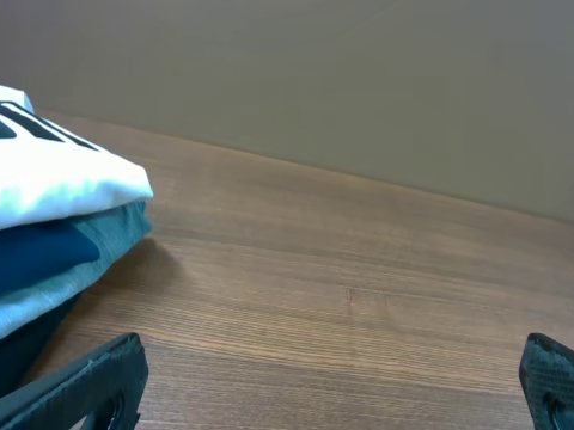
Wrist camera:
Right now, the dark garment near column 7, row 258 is 22.3 cm from the gripper tips.
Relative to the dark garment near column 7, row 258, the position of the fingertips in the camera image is lower.
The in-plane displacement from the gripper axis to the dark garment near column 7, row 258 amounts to 18.7 cm left and 4.6 cm down.
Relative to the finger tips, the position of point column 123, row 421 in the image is lower.
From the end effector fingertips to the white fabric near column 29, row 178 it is 22.6 cm.
